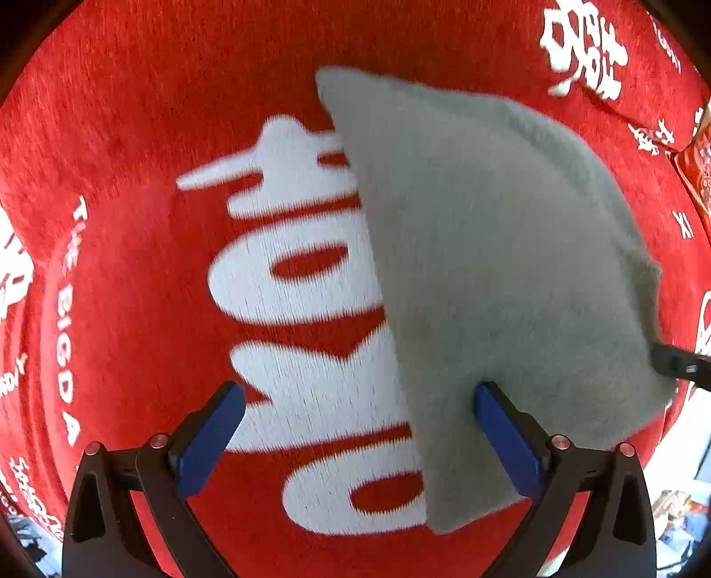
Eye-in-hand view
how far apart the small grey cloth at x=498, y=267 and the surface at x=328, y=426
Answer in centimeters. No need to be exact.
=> 12 cm
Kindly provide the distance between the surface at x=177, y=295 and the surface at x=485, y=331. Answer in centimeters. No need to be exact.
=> 18 cm
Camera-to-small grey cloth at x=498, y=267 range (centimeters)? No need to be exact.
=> 13 cm
